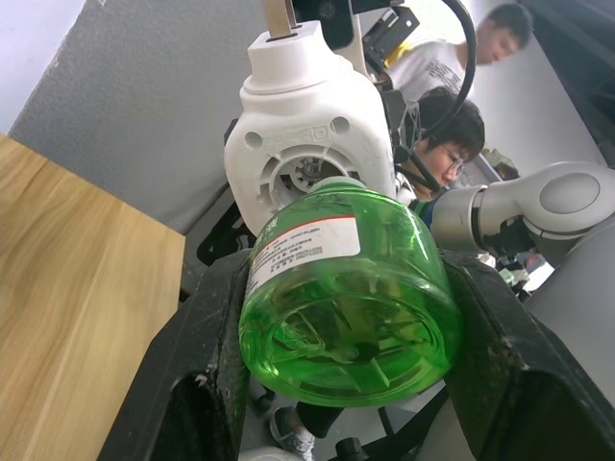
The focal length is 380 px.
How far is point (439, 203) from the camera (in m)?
0.36
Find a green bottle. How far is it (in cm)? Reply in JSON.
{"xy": [368, 317], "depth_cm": 6.8}
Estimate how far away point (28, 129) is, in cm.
66.6
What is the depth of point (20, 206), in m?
0.40
